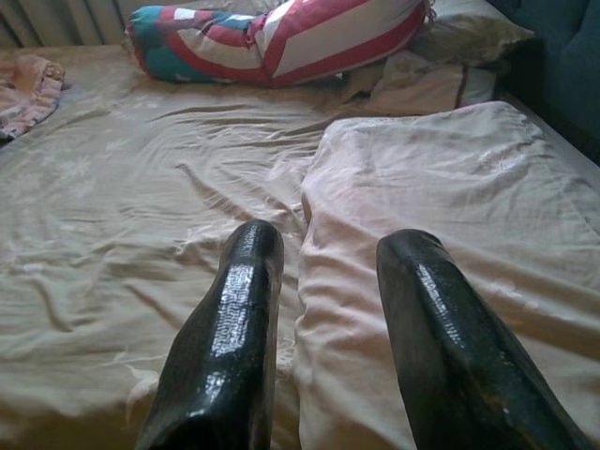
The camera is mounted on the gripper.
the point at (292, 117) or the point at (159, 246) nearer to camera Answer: The point at (159, 246)
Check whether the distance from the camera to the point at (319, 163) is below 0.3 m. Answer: No
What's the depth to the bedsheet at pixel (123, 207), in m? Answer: 0.629 m
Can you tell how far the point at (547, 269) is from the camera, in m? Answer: 0.341 m
